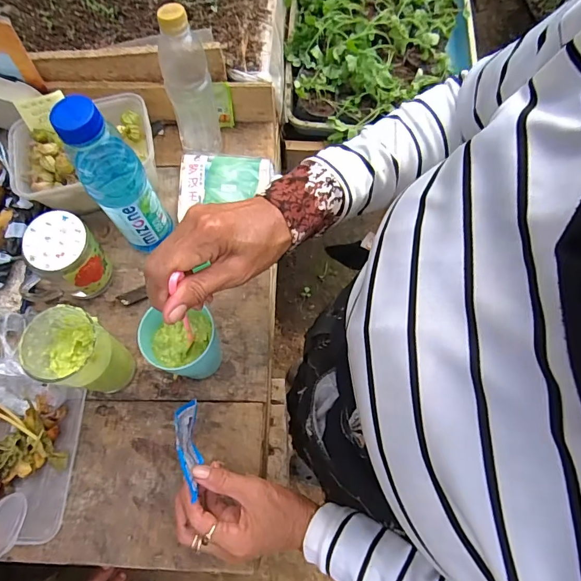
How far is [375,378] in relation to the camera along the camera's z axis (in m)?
0.236

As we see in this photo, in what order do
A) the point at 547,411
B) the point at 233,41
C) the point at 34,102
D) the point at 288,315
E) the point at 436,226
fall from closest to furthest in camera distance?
1. the point at 547,411
2. the point at 436,226
3. the point at 34,102
4. the point at 233,41
5. the point at 288,315

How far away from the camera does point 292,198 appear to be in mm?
314

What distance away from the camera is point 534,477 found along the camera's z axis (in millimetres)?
182

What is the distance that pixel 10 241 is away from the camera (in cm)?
47.3

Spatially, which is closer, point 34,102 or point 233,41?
point 34,102

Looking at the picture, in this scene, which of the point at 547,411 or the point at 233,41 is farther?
the point at 233,41

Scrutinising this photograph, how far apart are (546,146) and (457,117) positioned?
0.553ft

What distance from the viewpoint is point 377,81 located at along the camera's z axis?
2.067 ft

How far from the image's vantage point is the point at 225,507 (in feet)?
1.284

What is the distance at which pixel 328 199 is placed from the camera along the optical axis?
1.058 feet

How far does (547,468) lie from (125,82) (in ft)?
1.999

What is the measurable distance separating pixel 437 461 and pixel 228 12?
0.652 meters

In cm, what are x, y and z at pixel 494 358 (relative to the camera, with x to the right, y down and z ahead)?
(9.5, 3.2, 19.8)

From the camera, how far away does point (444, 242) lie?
232 millimetres

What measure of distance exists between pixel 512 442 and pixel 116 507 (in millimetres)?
389

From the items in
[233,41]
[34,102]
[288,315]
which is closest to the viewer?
[34,102]

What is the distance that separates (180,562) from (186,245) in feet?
1.054

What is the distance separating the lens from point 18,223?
0.473 m

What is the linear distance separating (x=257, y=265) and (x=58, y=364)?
9.59 inches

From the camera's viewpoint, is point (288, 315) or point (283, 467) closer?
point (283, 467)

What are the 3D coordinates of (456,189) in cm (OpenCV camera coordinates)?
(9.4, -5.8, 24.2)

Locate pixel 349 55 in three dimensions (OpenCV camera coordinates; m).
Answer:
(0.085, -0.346, 0.618)
